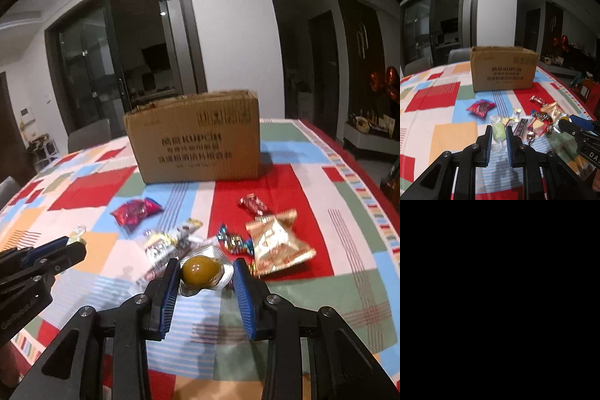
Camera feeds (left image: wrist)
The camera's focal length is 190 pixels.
camera depth of the yellow-brown egg at <200, 270>: 10.9 cm
depth at the gold bag at <277, 242>: 18.2 cm
distance camera to the small red candy at <252, 204>: 26.3 cm
